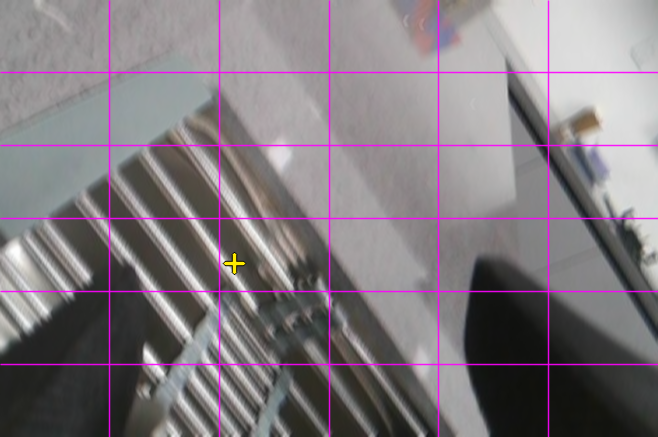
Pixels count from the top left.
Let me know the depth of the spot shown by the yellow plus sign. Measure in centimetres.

42.1

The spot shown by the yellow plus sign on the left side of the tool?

Yes.

